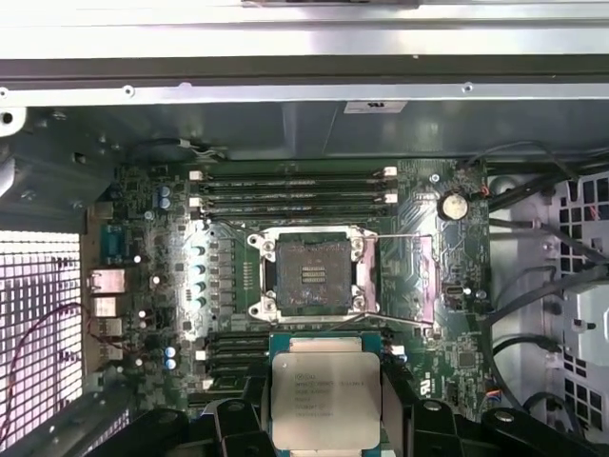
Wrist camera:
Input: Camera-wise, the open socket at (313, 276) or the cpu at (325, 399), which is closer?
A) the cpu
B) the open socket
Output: A
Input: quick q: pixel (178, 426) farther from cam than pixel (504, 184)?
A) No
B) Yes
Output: A
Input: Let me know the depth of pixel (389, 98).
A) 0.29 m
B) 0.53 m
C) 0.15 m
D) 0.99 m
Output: C
